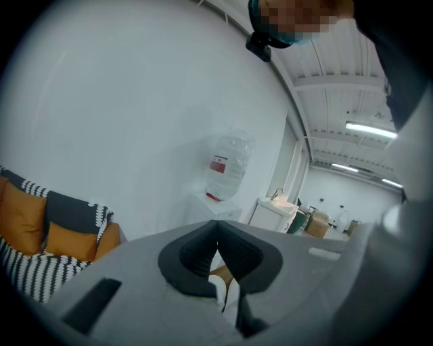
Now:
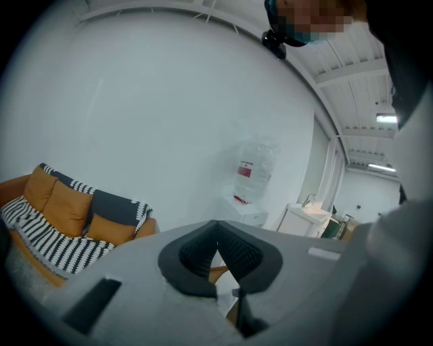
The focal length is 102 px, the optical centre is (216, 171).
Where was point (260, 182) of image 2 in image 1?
[234, 179]
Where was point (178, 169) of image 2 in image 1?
[141, 163]
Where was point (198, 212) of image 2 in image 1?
[167, 213]
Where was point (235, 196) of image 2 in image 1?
[207, 194]
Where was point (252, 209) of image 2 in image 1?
[226, 207]
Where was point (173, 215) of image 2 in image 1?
[138, 218]
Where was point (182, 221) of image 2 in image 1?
[149, 224]
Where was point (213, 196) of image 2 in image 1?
[183, 194]
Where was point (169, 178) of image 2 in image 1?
[130, 175]
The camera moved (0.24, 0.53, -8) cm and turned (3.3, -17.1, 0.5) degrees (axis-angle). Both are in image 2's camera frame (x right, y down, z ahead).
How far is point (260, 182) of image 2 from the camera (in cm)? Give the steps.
Match in image 1: (234, 179)
Lens distortion: small
Corrected for the turn = (234, 179) rotated by (-3.3, 17.1, -0.5) degrees = (269, 186)
Shift in x = 269 − 260 = 9 px, too small to triangulate
Depth by eye ≈ 67.7 cm
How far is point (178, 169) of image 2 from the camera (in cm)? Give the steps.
Match in image 1: (141, 163)
Lens distortion: too large to triangulate
Depth by eye ≈ 74.0 cm
